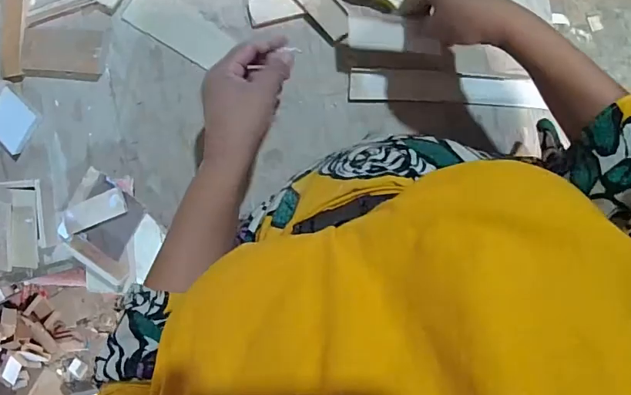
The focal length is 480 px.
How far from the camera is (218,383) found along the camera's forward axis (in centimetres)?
20.5

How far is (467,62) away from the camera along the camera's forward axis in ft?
1.633

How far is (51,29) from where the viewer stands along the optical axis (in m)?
0.512

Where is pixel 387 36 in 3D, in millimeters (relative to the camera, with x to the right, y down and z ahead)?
(70, -161, 450)

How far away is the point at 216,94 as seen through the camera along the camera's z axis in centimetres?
40.0

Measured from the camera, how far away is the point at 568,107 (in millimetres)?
324

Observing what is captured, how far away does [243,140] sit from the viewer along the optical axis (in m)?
0.395

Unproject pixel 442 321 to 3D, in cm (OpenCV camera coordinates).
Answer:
(5.2, 5.0, 18.5)

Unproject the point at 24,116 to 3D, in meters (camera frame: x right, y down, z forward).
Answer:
(-0.367, -0.114, 0.517)

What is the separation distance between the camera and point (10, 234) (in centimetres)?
51.4

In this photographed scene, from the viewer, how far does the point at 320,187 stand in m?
0.339

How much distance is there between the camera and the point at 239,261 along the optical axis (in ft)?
0.872
